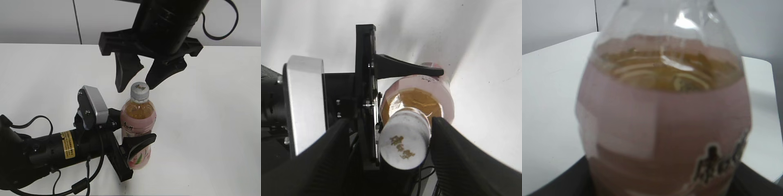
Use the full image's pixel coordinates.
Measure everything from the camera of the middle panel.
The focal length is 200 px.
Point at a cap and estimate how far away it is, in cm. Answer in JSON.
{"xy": [404, 144], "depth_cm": 11.4}
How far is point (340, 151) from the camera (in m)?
0.100
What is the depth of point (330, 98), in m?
0.184
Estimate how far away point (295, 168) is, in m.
0.070
